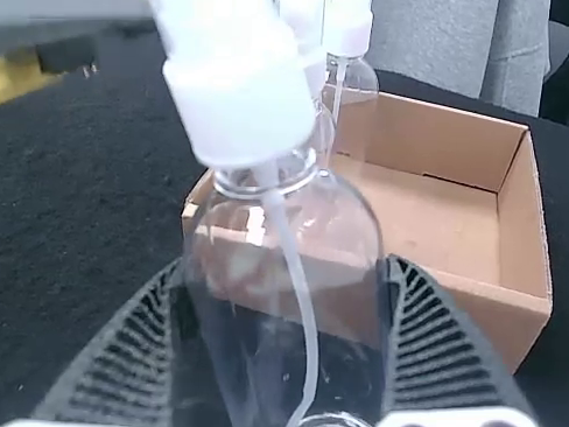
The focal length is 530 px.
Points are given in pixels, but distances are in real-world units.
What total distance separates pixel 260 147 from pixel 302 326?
1.60 inches

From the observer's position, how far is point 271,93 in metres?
0.092

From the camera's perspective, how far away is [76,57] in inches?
5.63

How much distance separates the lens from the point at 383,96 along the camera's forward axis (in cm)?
32.0

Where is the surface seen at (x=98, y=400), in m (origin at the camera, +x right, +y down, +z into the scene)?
(-0.031, 0.032, 0.093)

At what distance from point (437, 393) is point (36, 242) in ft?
0.796

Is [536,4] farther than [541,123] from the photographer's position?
Yes

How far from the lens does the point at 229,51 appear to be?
0.284ft

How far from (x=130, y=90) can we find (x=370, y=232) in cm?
32.1

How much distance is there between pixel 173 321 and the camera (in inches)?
4.52

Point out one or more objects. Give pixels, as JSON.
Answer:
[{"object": "clear bottle", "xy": [283, 245]}]

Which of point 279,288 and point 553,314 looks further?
point 553,314

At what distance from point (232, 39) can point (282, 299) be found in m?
0.054

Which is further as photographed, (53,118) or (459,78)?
(459,78)

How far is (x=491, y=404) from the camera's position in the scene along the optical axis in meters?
0.087

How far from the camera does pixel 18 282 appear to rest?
0.258 m

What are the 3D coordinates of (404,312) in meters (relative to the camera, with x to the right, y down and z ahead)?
(0.025, 0.020, 0.111)

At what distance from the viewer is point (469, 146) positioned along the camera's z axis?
1.037 feet
